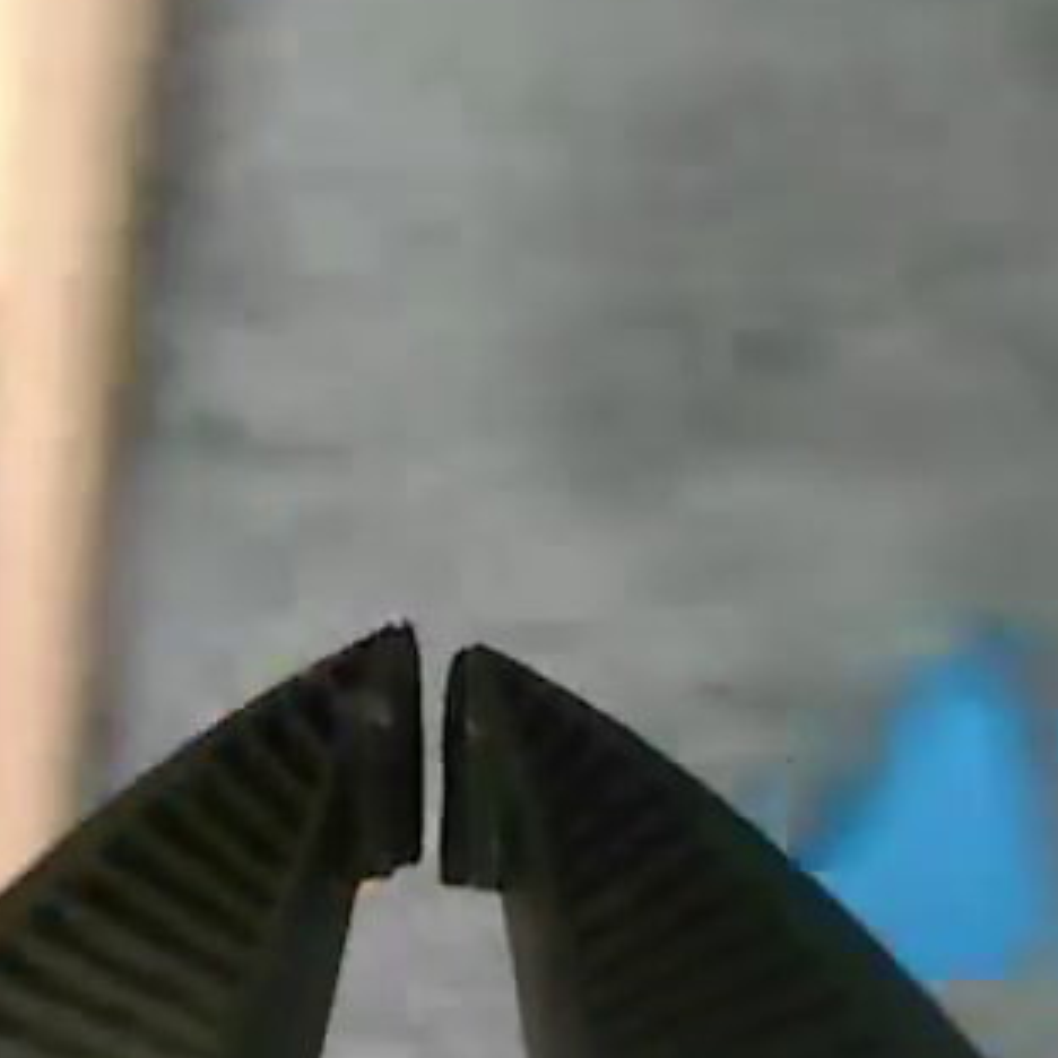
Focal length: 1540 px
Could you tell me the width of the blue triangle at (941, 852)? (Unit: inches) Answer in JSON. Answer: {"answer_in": 1}
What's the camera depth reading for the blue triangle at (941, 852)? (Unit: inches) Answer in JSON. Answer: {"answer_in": 6}
